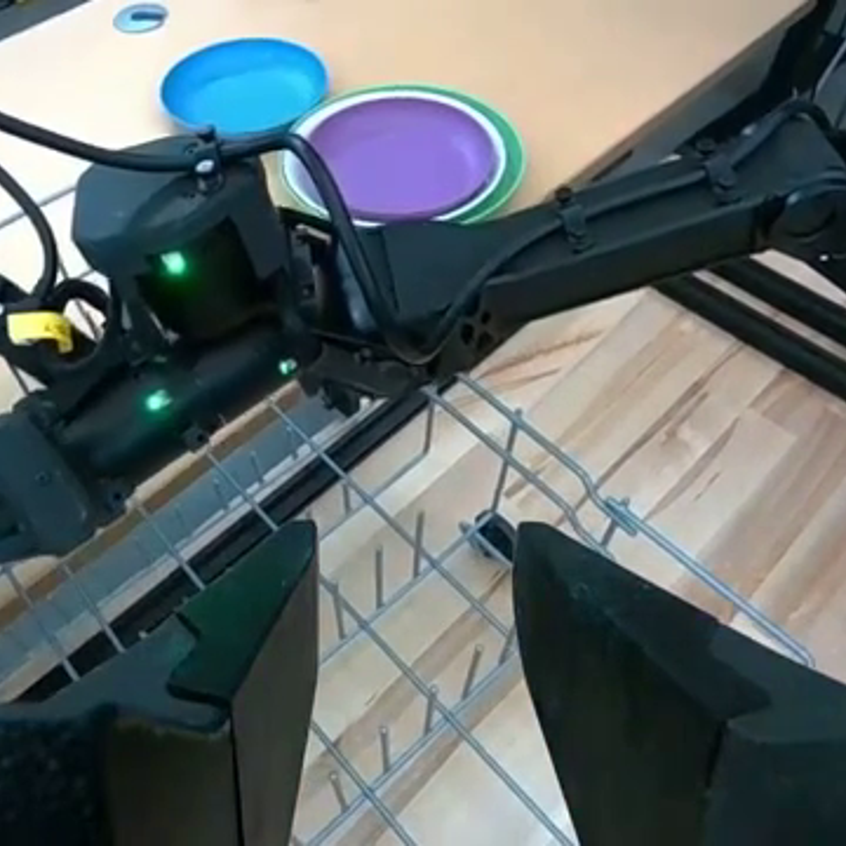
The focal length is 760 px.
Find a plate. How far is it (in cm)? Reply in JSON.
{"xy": [243, 85], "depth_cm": 90.7}
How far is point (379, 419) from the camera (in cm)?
61.5
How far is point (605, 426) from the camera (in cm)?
61.3
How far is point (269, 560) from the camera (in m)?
0.09
